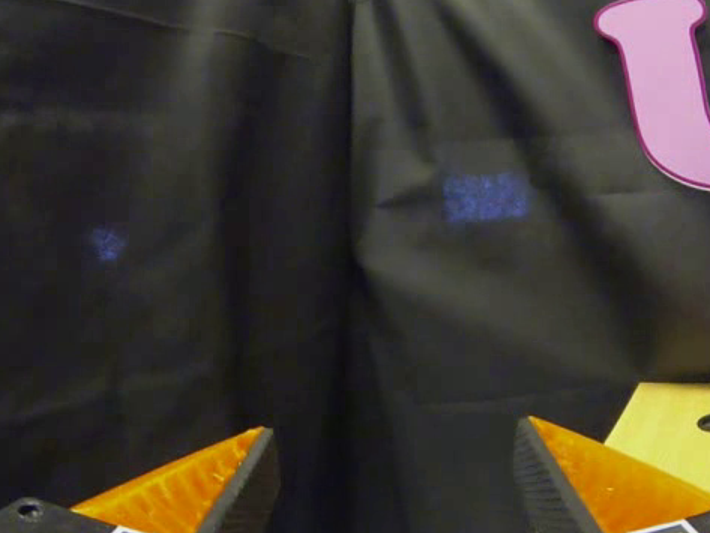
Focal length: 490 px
Prompt: From the camera's point of view, which is nearer: the spot at pixel 107,343 or the spot at pixel 592,425?
Response: spot at pixel 107,343

Prompt: If I drew a straight line from the spot at pixel 119,335 to the spot at pixel 282,50, how long would it be (cm)? Just the number.
Response: 40.9

Prompt: The spot at pixel 282,50 or the spot at pixel 119,335: which one is farther away from the camera?
Response: spot at pixel 282,50

Prompt: Distance from camera to the spot at pixel 688,392 minus distance to the spot at pixel 167,200: what is it (cm)? Just the number.
Response: 15.3

